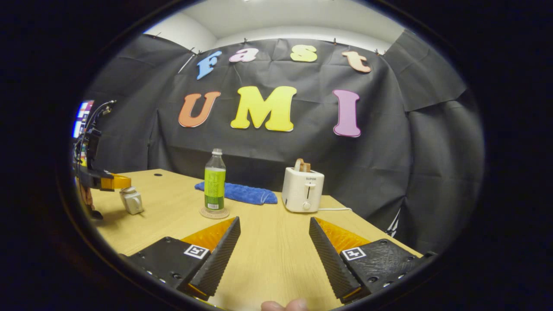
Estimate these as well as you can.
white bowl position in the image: not visible
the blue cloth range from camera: 56 centimetres
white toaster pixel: 302,190
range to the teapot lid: no teapot lid in view
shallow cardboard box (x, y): shallow cardboard box not visible
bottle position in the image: 214,185
